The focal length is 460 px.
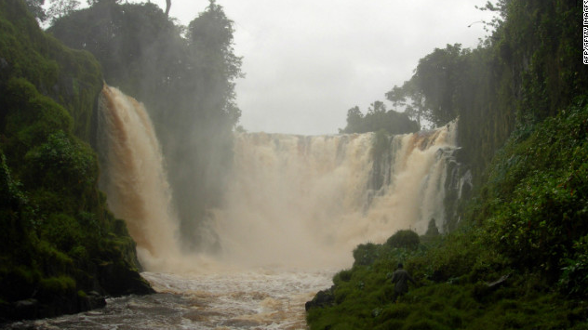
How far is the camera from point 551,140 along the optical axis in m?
12.2

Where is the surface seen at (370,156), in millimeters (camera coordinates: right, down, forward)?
(5379, -587, 32187)

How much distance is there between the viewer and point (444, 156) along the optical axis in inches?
985

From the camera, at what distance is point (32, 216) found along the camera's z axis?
11923 millimetres

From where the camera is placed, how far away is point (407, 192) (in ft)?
90.5

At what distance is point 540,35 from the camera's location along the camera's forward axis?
14.2 meters

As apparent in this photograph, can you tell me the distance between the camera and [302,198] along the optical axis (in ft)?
111

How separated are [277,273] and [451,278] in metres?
12.2

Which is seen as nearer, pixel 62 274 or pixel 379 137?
pixel 62 274

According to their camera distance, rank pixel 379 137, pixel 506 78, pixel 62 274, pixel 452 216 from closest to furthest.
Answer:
pixel 62 274, pixel 506 78, pixel 452 216, pixel 379 137

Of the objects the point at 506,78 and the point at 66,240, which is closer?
the point at 66,240

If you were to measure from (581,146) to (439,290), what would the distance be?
4.60m

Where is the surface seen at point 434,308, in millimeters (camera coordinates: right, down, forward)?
(2672, 2734, 8768)

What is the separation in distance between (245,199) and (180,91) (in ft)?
29.1

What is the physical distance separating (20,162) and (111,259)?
12.7ft

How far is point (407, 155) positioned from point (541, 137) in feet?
53.8

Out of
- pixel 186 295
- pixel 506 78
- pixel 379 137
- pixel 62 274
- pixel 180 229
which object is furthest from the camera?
pixel 379 137

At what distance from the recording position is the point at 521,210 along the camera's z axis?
9.45m

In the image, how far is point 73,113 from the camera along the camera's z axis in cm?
1776

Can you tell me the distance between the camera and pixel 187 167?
29.5m

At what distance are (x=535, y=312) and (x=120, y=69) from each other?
25985 millimetres

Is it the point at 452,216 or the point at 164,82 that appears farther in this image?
the point at 164,82

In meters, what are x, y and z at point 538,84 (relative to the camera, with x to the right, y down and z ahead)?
(7.84, -2.60, 14.74)
